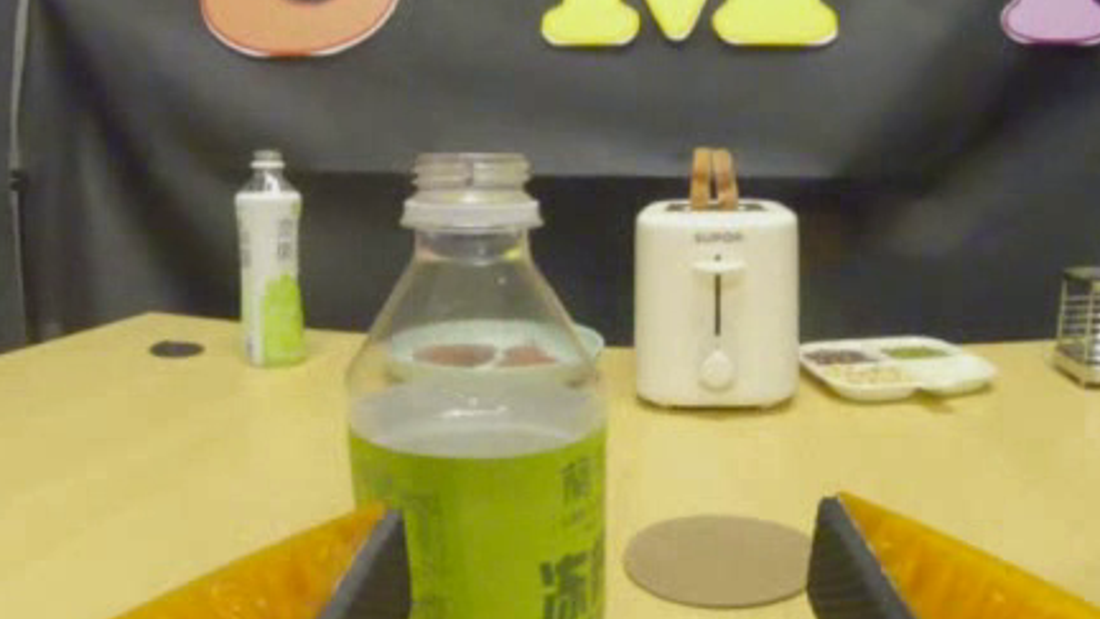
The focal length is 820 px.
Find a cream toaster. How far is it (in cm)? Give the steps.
Pixel: (719, 301)
Edge pixels: (635, 278), (798, 278)
Size in the image = 798 − 635 = 163 px
Actual size ≈ 12.2 cm
Distance = focal length × actual size / size in the image = 820 × 12.2 / 163 = 61.4 cm
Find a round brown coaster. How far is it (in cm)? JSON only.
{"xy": [719, 559], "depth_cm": 33.5}
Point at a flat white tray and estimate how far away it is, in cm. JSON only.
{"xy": [900, 365], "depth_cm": 63.9}
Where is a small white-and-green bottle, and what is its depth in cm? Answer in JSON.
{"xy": [273, 261], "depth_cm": 68.3}
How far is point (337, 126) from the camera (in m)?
0.905
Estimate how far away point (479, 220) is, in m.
0.166
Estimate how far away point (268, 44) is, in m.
0.912
